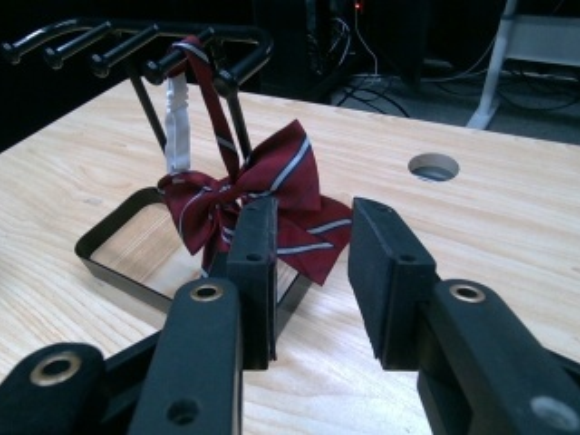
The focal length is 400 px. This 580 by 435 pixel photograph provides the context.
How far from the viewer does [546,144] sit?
41.3 cm

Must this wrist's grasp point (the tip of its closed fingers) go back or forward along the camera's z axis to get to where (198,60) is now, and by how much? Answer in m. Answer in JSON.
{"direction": "forward", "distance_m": 0.100}

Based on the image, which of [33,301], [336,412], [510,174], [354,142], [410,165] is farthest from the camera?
[354,142]

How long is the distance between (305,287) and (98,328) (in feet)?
0.552

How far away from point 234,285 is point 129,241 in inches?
12.70

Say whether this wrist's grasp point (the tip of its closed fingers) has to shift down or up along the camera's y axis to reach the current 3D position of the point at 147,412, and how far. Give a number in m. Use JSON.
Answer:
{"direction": "down", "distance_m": 0.017}

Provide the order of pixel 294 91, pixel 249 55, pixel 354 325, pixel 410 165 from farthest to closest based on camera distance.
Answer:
pixel 294 91 > pixel 410 165 > pixel 354 325 > pixel 249 55

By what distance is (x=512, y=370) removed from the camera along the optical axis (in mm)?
53

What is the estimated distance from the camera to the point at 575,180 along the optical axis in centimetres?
36.7

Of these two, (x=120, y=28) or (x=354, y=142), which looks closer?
(x=120, y=28)

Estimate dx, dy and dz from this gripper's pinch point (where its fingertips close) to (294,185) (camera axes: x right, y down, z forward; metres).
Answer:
(-0.004, -0.026, 0.130)

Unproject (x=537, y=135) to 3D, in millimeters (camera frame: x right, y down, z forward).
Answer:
(938, -313, 1503)

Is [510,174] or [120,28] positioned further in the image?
[510,174]

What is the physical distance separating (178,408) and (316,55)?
1.834 metres

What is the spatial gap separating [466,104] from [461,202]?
5.131 ft

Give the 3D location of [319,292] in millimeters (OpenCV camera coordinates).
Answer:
(23, 59, 310)

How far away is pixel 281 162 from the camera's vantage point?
0.243 meters

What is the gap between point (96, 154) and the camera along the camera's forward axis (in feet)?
1.672

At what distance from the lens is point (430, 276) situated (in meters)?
0.075

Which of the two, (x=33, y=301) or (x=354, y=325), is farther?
(x=33, y=301)

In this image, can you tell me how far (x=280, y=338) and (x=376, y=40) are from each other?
186.0 centimetres

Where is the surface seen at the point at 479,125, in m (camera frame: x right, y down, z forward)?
(0.734, -0.355, 1.537)

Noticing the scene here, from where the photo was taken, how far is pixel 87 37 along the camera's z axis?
248 millimetres

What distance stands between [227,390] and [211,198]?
0.752 ft

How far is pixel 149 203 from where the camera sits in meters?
0.399

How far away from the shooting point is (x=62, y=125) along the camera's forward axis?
584mm

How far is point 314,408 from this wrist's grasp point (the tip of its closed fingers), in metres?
0.176
